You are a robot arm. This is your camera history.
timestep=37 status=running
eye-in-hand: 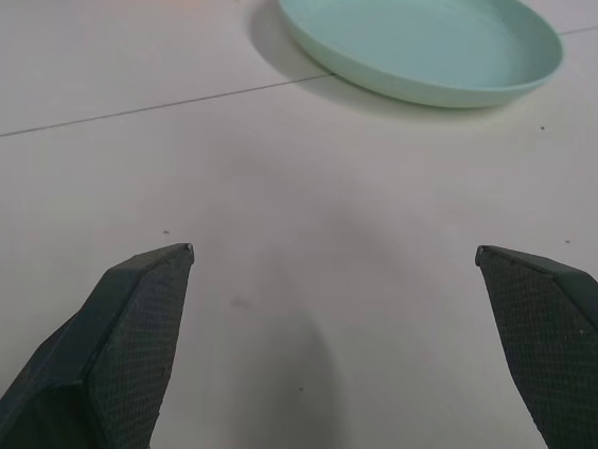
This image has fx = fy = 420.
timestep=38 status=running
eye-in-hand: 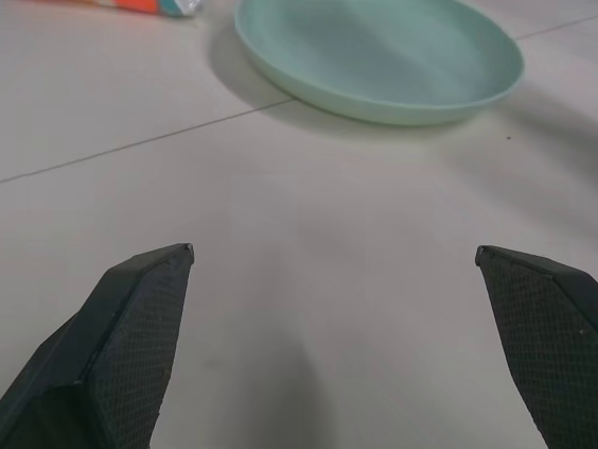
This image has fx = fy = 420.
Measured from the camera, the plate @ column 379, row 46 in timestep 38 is 308 millimeters away.
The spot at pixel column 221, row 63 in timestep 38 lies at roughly 275 millimeters from the camera.
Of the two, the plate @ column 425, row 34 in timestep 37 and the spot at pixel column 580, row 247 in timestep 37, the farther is the plate @ column 425, row 34 in timestep 37.
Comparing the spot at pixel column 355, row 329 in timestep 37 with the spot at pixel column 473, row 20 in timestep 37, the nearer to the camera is the spot at pixel column 355, row 329 in timestep 37.
